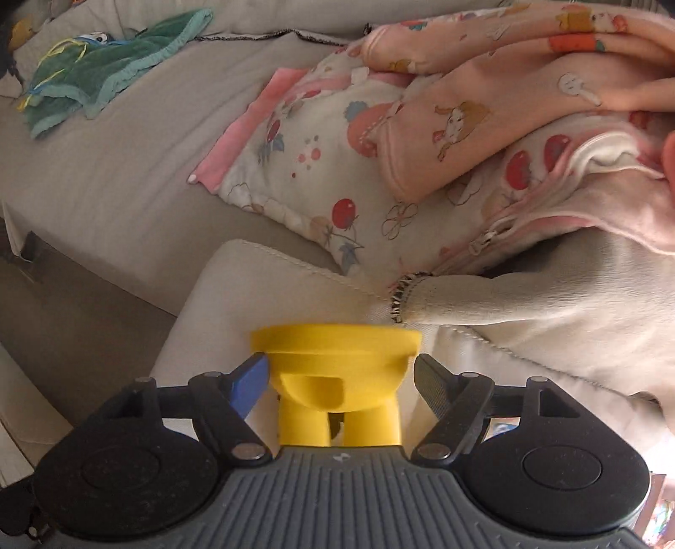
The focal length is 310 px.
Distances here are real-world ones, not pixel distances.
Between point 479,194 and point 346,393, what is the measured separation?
0.439ft

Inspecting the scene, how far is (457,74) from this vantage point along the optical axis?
0.185 m

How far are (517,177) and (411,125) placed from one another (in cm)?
10.0

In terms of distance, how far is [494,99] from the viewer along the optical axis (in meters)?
0.156

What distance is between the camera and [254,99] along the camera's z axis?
0.391 meters

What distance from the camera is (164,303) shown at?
1.065 ft

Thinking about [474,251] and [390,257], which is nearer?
[474,251]

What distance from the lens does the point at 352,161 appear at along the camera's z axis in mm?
268

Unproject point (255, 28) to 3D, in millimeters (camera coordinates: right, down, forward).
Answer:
(-194, -579, 520)

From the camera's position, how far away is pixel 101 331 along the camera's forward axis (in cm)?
60.4

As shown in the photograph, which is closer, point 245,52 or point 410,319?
point 410,319

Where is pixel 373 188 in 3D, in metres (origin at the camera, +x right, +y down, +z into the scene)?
(0.029, -0.085, 0.269)

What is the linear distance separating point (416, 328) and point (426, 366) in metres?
0.102

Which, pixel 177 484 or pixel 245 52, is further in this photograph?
pixel 245 52

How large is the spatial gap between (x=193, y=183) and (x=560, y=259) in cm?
38.3

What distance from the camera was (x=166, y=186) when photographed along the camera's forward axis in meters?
0.352

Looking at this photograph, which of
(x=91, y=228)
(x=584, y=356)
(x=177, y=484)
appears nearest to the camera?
(x=177, y=484)

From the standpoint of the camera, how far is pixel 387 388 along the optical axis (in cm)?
12.9

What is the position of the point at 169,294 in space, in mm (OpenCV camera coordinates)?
(-194, 12, 320)

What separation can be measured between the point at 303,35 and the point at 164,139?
0.367 meters

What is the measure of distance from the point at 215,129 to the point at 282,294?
0.989 feet

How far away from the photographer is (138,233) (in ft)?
1.108

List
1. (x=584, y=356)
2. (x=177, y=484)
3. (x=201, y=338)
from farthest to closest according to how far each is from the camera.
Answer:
(x=201, y=338) → (x=584, y=356) → (x=177, y=484)
